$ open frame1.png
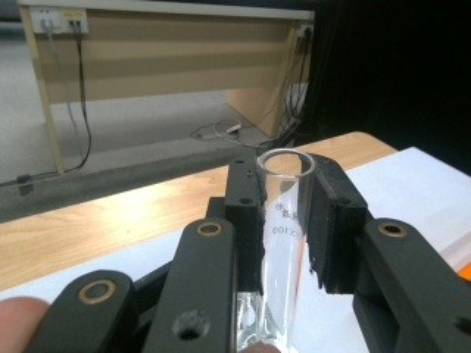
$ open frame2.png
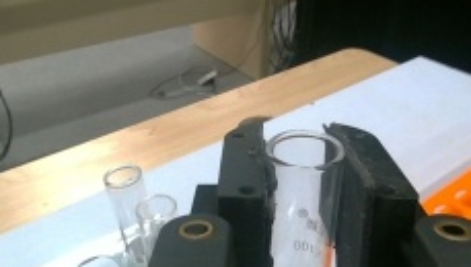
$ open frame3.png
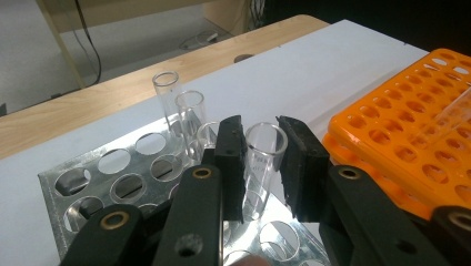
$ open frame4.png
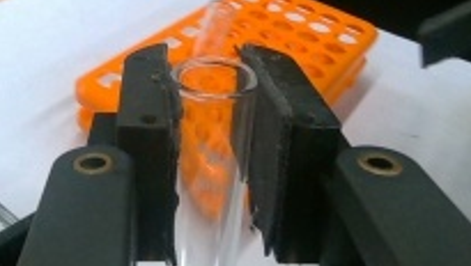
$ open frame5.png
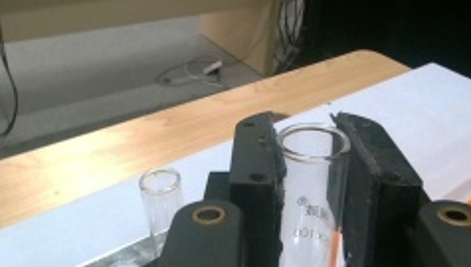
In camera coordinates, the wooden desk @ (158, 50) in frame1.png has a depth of 4.5 feet.
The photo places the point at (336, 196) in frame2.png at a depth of 0.3 feet.
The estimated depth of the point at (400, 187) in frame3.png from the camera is 0.6 feet.
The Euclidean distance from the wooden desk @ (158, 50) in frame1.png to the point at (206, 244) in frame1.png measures 4.8 feet.
